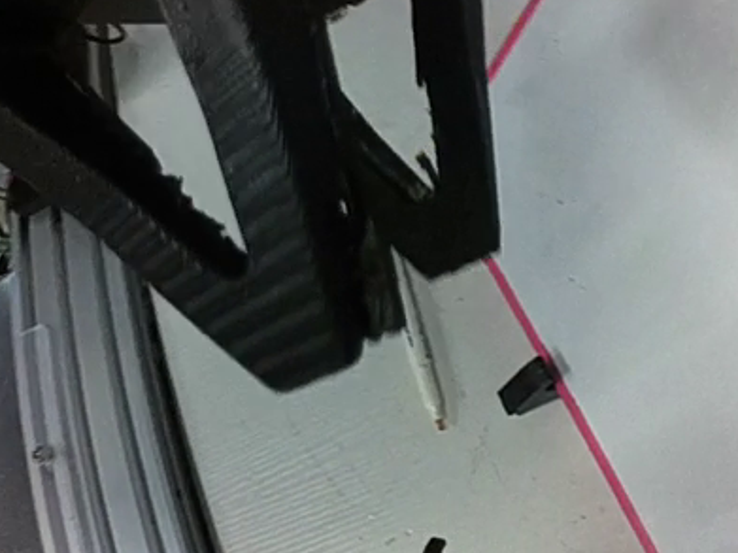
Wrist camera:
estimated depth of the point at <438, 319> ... 0.336 m
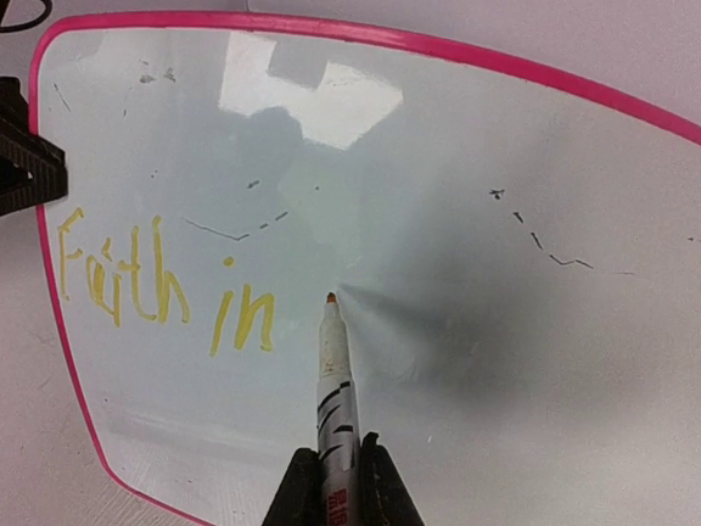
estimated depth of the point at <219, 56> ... 0.113 m
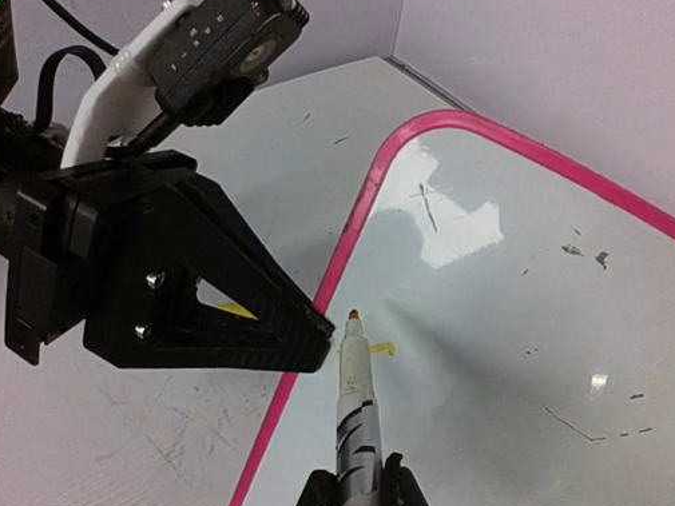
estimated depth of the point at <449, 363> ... 0.139 m
